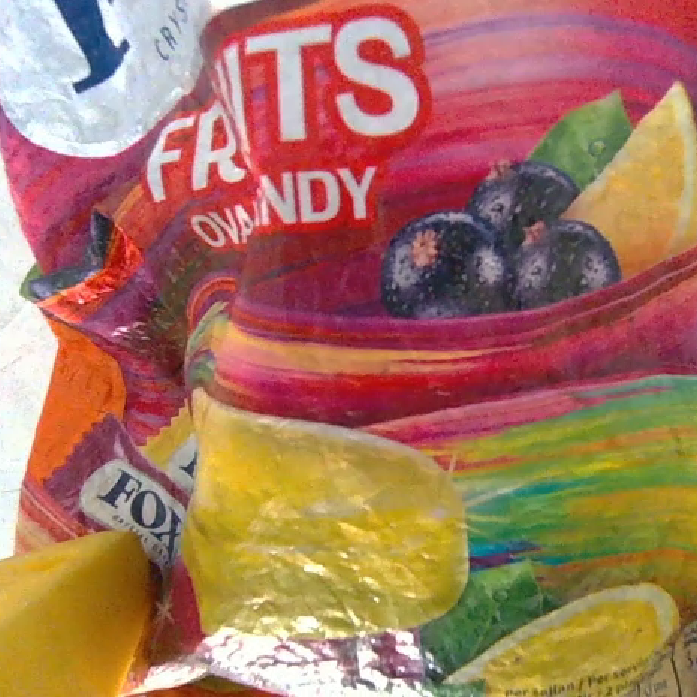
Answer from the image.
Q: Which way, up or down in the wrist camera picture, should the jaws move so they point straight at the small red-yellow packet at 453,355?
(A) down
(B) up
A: B
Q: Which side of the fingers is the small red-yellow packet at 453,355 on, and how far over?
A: 0.001 meters right
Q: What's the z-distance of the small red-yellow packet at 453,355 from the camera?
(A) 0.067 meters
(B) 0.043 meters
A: A
